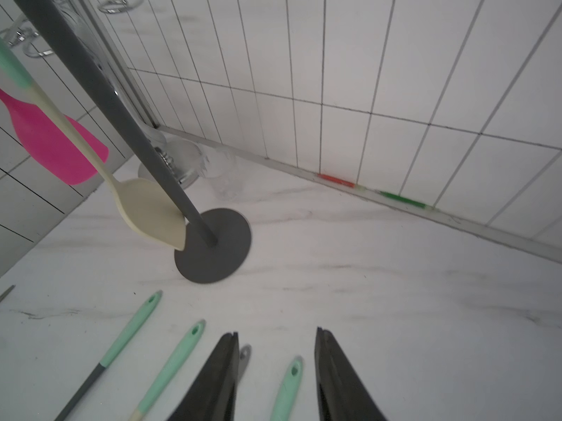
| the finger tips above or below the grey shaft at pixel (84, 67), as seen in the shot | Below. |
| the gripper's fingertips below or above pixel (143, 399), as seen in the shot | Above. |
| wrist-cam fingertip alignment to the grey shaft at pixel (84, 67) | Left 15 centimeters / up 10 centimeters. |
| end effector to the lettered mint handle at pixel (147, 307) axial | 20 centimeters. |
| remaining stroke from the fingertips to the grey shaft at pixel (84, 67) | 15 centimeters. |
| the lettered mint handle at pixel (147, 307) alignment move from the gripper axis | Left 20 centimeters / down 20 centimeters. |
